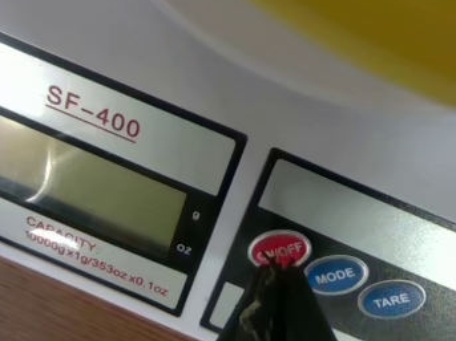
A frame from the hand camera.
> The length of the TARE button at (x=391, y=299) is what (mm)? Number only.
15
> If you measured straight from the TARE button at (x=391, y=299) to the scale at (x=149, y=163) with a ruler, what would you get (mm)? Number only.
65
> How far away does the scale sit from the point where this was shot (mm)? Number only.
99
